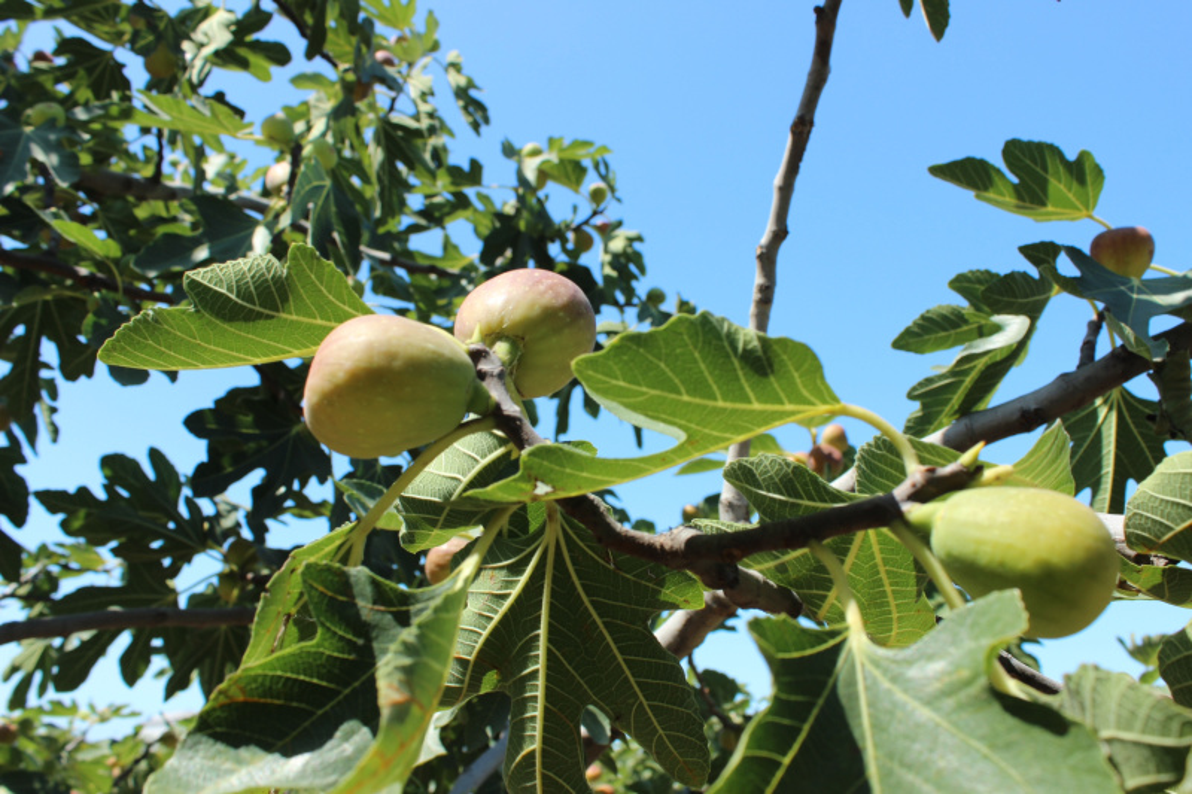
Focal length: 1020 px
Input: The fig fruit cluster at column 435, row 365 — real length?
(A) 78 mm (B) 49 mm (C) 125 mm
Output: (A)
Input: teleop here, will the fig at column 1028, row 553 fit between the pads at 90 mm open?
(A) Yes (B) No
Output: (A)
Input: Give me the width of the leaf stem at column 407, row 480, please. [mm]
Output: 4 mm.
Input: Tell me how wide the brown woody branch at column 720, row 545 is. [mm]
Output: 12 mm.
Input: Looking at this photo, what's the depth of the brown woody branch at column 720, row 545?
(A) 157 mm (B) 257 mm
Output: (B)
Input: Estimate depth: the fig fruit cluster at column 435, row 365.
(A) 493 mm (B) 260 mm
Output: (B)
